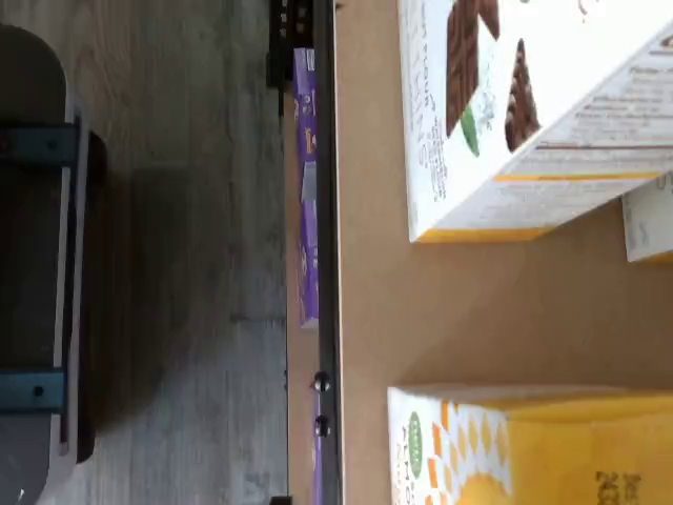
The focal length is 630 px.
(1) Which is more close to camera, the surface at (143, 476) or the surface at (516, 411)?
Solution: The nearer one is the surface at (516, 411).
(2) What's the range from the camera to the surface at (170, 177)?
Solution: Approximately 100.2 cm.
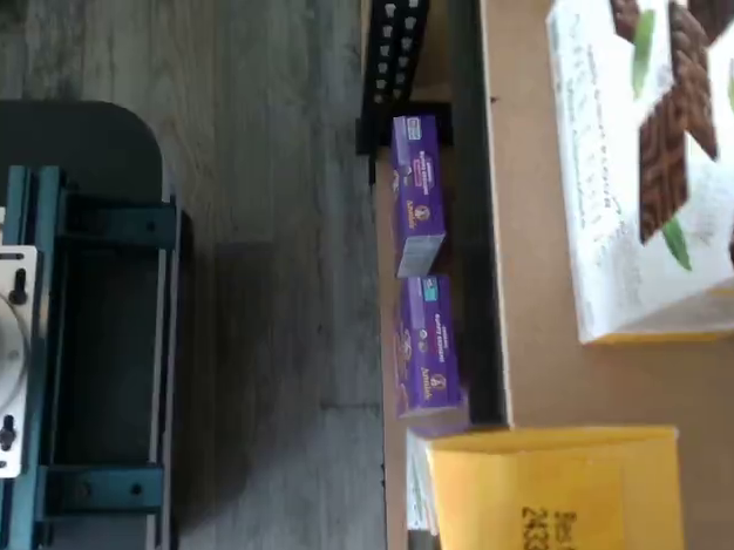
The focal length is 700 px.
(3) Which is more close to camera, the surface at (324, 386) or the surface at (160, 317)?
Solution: The nearer one is the surface at (160, 317).
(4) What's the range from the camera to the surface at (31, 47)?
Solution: Approximately 111.3 cm.
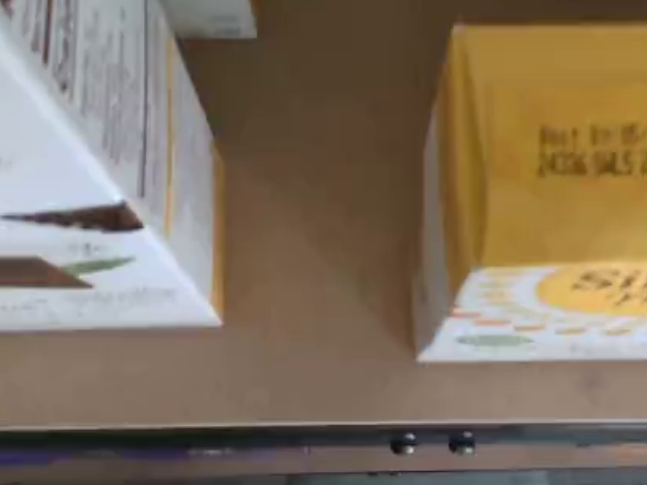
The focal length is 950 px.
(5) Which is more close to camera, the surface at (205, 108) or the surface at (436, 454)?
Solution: The nearer one is the surface at (205, 108).
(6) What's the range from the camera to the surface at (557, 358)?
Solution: Approximately 28.0 cm.
